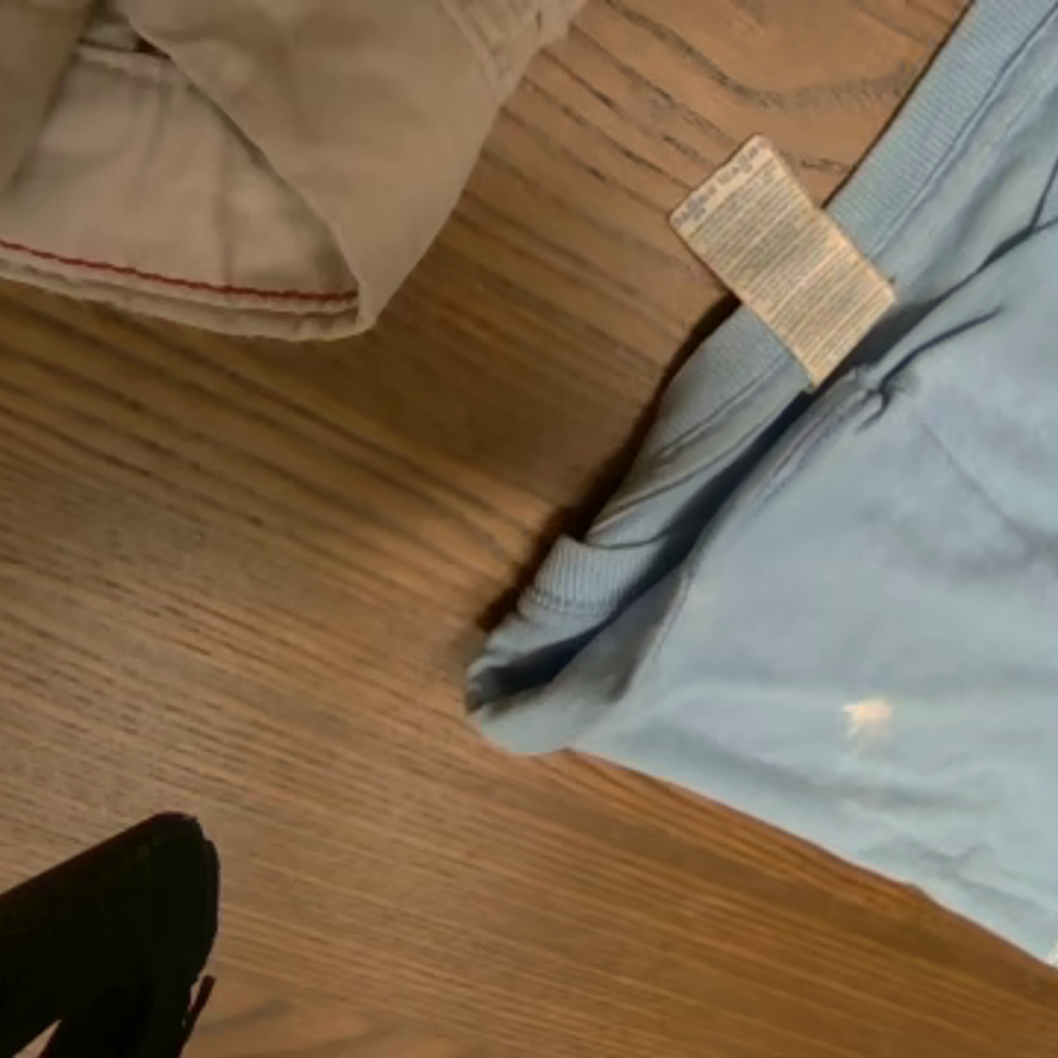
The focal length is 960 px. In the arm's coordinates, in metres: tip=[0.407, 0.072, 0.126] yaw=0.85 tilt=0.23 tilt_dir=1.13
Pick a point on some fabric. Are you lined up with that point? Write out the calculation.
Fabric: at (189, 160)
Where the gripper would land: (543, 459)
Offset right in the image ~ -0.053 m
Offset up in the image ~ 0.064 m
Image right, in the arm's axes = (cos(yaw), sin(yaw)) = (cos(0.85), sin(0.85)) = (0.660, 0.751)
Image up, in the arm's axes = (-sin(yaw), cos(yaw)) = (-0.751, 0.660)
Move = offset right * image right + offset up * image up = -0.053 * (0.660, 0.751) + 0.064 * (-0.751, 0.660) = (-0.083, 0.002) m
New position = tip + move = (0.407, 0.072) + (-0.083, 0.002) = (0.324, 0.074) m
Length of the move = sqrt((-0.083)**2 + 0.002**2) = 0.083 m
Lined up (within 0.02 m)? 0.083 >= 0.02, so no
